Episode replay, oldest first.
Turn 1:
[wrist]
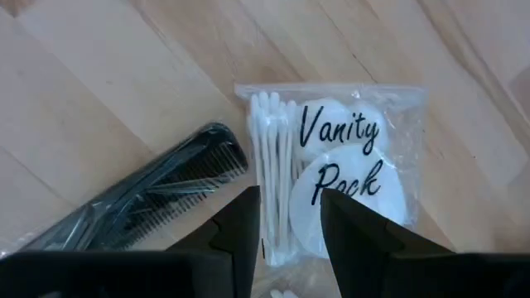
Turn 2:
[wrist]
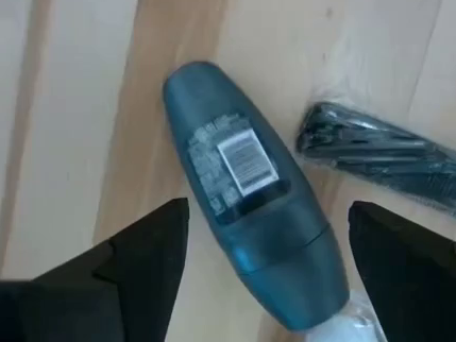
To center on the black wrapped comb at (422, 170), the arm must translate right.
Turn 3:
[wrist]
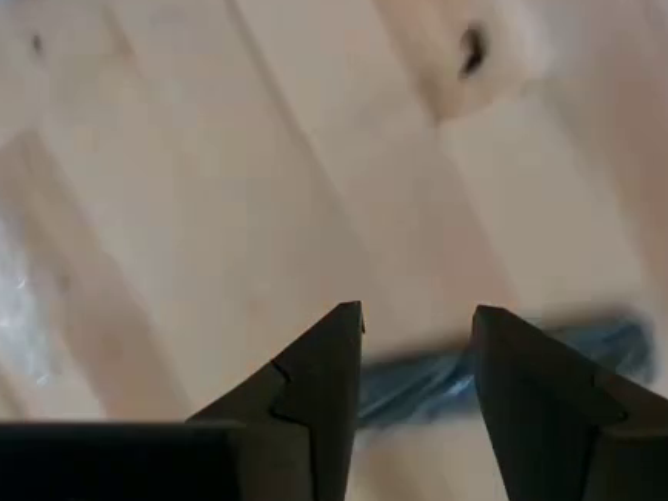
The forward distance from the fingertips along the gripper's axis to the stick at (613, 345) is 57 mm.
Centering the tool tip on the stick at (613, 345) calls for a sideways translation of 77 mm right.
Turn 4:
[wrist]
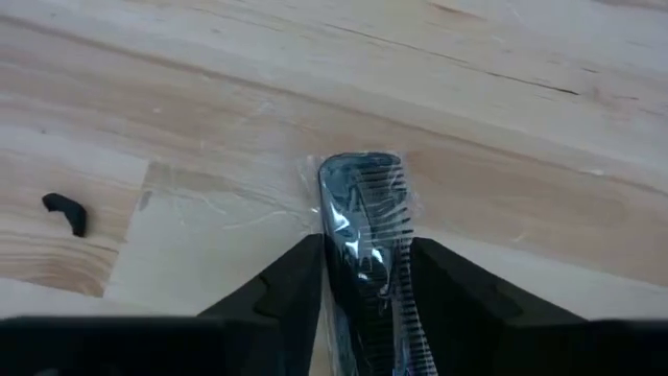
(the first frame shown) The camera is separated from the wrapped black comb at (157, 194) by 127 mm.
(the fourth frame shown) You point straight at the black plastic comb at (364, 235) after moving 2 mm left and 9 mm up.
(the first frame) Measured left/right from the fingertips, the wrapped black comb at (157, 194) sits 61 mm left.
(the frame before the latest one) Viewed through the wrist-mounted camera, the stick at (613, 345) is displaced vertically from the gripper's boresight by 44 mm down.
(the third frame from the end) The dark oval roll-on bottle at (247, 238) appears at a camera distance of 128 mm.
